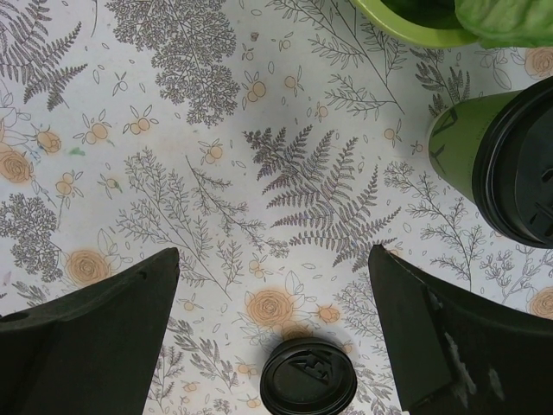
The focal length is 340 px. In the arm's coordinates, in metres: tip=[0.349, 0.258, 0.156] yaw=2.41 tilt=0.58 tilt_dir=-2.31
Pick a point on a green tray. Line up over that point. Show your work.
Green tray: at (406, 26)
Going straight down, the gripper lands at: (276, 186)
Gap right in the picture ≈ 0.069 m
Gap up in the picture ≈ 0.103 m
Picture right, in the arm's axes = (cos(yaw), sin(yaw)) = (cos(2.41), sin(2.41)) = (-0.744, 0.668)
Picture up, in the arm's axes = (-sin(yaw), cos(yaw)) = (-0.668, -0.744)
Move = gap right * picture right + gap up * picture up = 0.069 * (-0.744, 0.668) + 0.103 * (-0.668, -0.744) = (-0.120, -0.031) m
Goal = tip + move = (0.349, 0.258) + (-0.120, -0.031) = (0.229, 0.227) m
Distance to move = sqrt((-0.120)^2 + (-0.031)^2) = 0.124 m
Lined up before the move (within 0.02 m)? 0.124 >= 0.02, so no
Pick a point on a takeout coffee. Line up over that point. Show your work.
Takeout coffee: at (505, 164)
Going straight down, the gripper lands at: (276, 186)
Gap right in the picture ≈ 0.111 m
Gap up in the picture ≈ 0.037 m
Picture right, in the arm's axes = (cos(yaw), sin(yaw)) = (cos(2.41), sin(2.41)) = (-0.744, 0.668)
Picture up, in the arm's axes = (-sin(yaw), cos(yaw)) = (-0.668, -0.744)
Move = gap right * picture right + gap up * picture up = 0.111 * (-0.744, 0.668) + 0.037 * (-0.668, -0.744) = (-0.107, 0.047) m
Goal = tip + move = (0.349, 0.258) + (-0.107, 0.047) = (0.242, 0.305) m
Distance to move = sqrt((-0.107)^2 + 0.047^2) = 0.117 m
Lined up before the move (within 0.02 m)? 0.117 >= 0.02, so no
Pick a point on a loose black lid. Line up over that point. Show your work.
Loose black lid: at (308, 377)
Going straight down, the gripper lands at: (276, 186)
Gap right in the picture ≈ 0.032 m
Gap up in the picture ≈ -0.190 m
Picture right, in the arm's axes = (cos(yaw), sin(yaw)) = (cos(2.41), sin(2.41)) = (-0.744, 0.668)
Picture up, in the arm's axes = (-sin(yaw), cos(yaw)) = (-0.668, -0.744)
Move = gap right * picture right + gap up * picture up = 0.032 * (-0.744, 0.668) + (-0.190) * (-0.668, -0.744) = (0.103, 0.163) m
Goal = tip + move = (0.349, 0.258) + (0.103, 0.163) = (0.452, 0.421) m
Distance to move = sqrt(0.103^2 + 0.163^2) = 0.193 m
Lined up before the move (within 0.02 m)? 0.193 >= 0.02, so no
